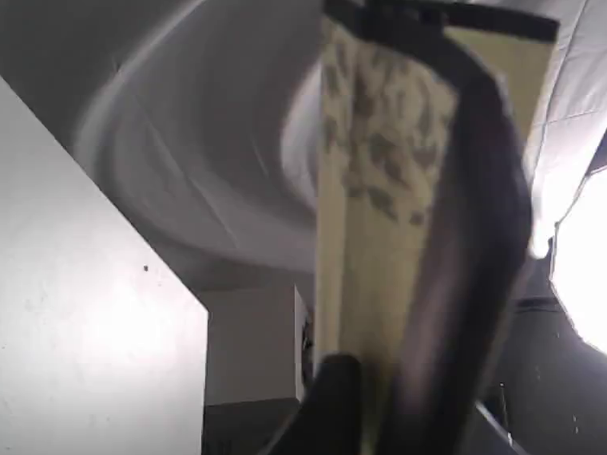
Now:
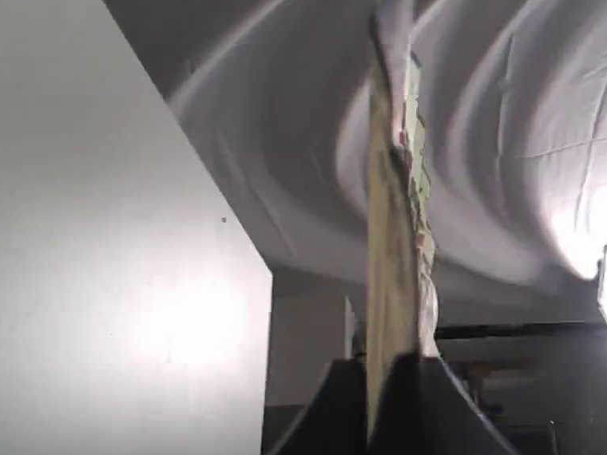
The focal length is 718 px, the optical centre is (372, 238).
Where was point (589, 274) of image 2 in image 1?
[540, 253]
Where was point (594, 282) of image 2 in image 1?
[546, 260]
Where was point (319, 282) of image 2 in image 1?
[266, 273]
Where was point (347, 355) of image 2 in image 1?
[299, 347]
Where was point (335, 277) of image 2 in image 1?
[283, 267]
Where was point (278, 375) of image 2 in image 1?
[227, 373]
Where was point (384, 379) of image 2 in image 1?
on the gripper
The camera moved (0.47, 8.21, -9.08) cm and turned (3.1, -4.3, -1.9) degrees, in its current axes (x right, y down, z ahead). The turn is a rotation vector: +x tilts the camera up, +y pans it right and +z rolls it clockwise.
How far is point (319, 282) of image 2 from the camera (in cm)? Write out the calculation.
Match in image 1: (266, 273)
Lens distortion: small
Without the rotation = (266, 273) rotated by (-3.1, 4.3, 1.9) degrees = (319, 309)
Parallax in y = 309 - 282 = 27 px
Pixels from centre = 309 - 238 = 71 px
Depth = (focal length * move down - pixels from centre * move ahead) / parallax = (718 * 8.21 - 71 * (-9.08)) / 27 = (5894.78 - (-644.68)) / 27 = 6539.46 / 27 = 242.2 cm
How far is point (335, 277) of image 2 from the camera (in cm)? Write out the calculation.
Match in image 1: (283, 267)
Lens distortion: small
Without the rotation = (283, 267) rotated by (-3.1, 4.3, 1.9) degrees = (336, 304)
Parallax in y = 304 - 277 = 27 px
Pixels from centre = 304 - 238 = 66 px
Depth = (focal length * move down - pixels from centre * move ahead) / parallax = (718 * 8.21 - 66 * (-9.08)) / 27 = (5894.78 - (-599.28)) / 27 = 6494.06 / 27 = 240.5 cm
